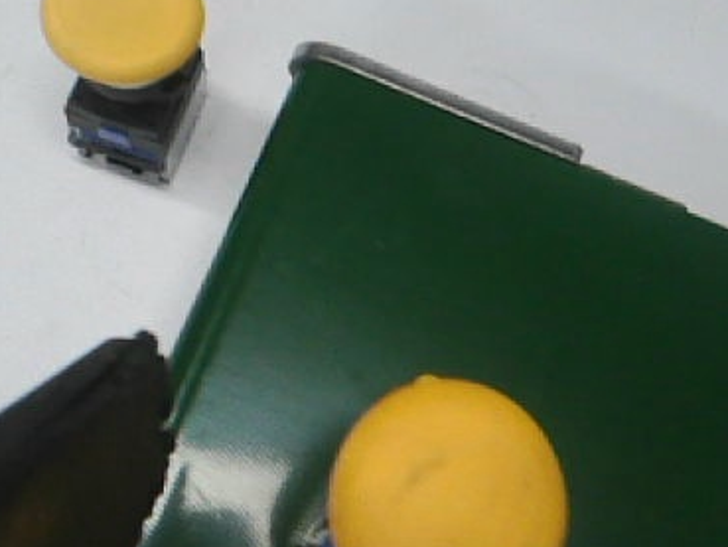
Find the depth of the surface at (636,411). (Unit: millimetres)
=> 242 millimetres.
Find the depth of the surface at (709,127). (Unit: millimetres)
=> 343 millimetres.
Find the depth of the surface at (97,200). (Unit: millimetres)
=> 307 millimetres.
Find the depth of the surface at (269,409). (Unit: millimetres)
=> 231 millimetres.
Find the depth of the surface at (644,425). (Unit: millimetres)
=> 241 millimetres.
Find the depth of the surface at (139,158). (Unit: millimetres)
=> 294 millimetres.
